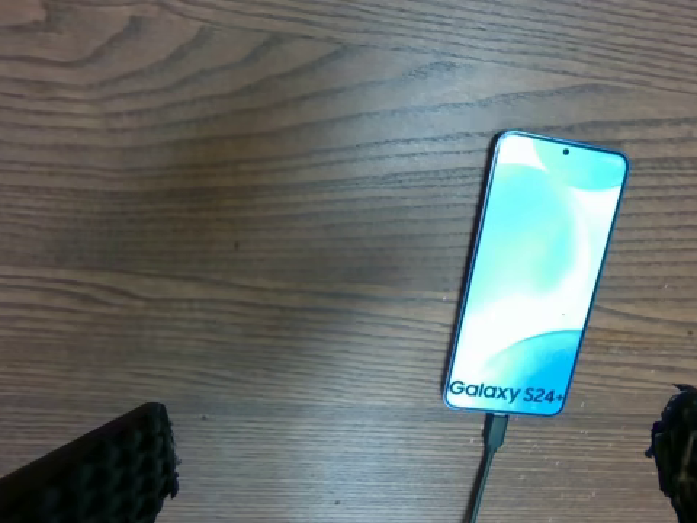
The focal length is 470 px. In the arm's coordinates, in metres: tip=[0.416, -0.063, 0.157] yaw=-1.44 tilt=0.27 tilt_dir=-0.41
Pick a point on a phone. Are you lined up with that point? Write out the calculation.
Phone: at (555, 180)
Going straight down, the gripper lands at: (358, 259)
Error right in the image ≈ 0.102 m
Error up in the image ≈ 0.042 m
Image right, in the arm's axes = (cos(yaw), sin(yaw)) = (cos(-1.44), sin(-1.44)) = (0.130, -0.991)
Image up, in the arm's axes = (-sin(yaw), cos(yaw)) = (0.991, 0.130)
Move = error right × image right + error up × image up = 0.102 × (0.130, -0.991) + 0.042 × (0.991, 0.130) = (0.055, -0.096) m
Goal = tip + move = (0.416, -0.063) + (0.055, -0.096) = (0.471, -0.159) m
Distance to move = √(0.055² + (-0.096)²) = 0.111 m
Lined up (within 0.02 m)? 0.111 ≥ 0.02, so no
